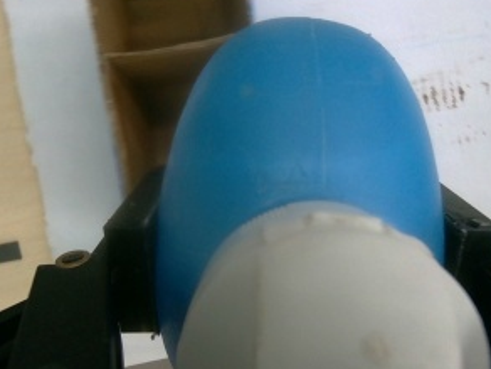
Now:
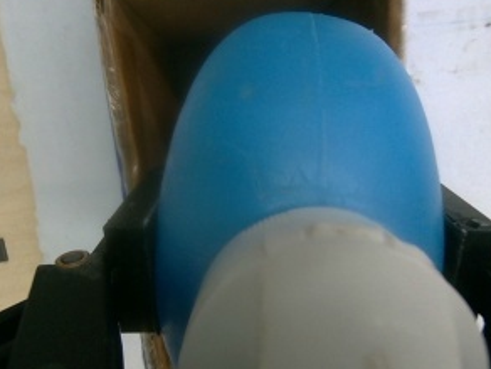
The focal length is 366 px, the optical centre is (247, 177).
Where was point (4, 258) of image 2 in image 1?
[18, 257]
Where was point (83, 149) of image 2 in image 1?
[80, 165]
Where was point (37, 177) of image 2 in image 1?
[46, 189]
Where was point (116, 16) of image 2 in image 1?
[111, 72]
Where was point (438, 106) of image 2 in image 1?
hidden
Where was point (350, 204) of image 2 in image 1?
moved
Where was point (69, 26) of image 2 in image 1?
[68, 77]
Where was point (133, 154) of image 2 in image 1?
[123, 146]
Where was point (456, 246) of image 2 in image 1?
on the gripper
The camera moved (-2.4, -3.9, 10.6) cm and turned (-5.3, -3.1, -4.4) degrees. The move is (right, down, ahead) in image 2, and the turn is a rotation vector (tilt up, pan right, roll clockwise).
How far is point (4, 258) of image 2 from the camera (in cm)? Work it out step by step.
Match in image 1: (18, 257)
Lens distortion: small
With the camera's turn undone = (18, 257) rotated by (5.3, 3.1, 4.4) degrees = (44, 204)
Parallax in y = 204 - 258 = -54 px
Pixels from centre = 204 - 177 = 27 px
Depth = (focal length * move down - pixels from centre * move ahead) / parallax = (366 * (-3.9) - 27 * 10.6) / (-54) = (-1427.4 - 286.2) / (-54) = -1713.6 / (-54) = 31.7 cm
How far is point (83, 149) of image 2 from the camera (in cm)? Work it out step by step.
Match in image 1: (80, 165)
Lens distortion: small
With the camera's turn undone = (80, 165) rotated by (5.3, 3.1, 4.4) degrees = (105, 120)
Parallax in y = 120 - 149 = -29 px
Pixels from centre = 120 - 177 = -57 px
Depth = (focal length * move down - pixels from centre * move ahead) / parallax = (366 * (-3.9) - (-57) * 10.6) / (-29) = (-1427.4 - (-604.2)) / (-29) = -823.2 / (-29) = 28.4 cm
